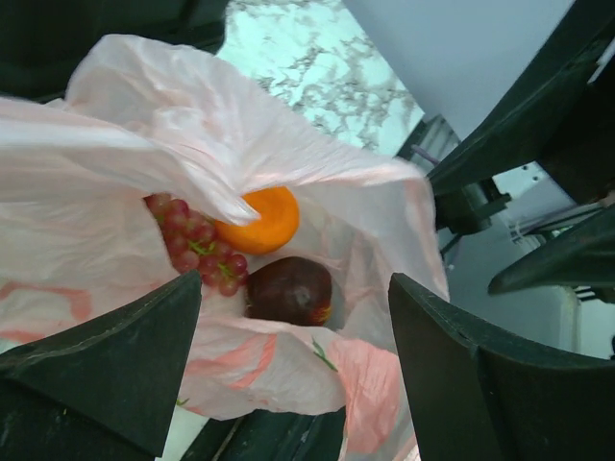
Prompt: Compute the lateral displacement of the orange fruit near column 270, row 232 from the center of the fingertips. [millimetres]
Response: 31 mm left

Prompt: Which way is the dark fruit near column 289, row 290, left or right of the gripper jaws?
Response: left

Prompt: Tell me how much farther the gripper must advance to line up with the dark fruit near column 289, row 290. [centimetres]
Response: 9.6 cm

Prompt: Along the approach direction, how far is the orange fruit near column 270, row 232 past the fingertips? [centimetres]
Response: 15.0 cm

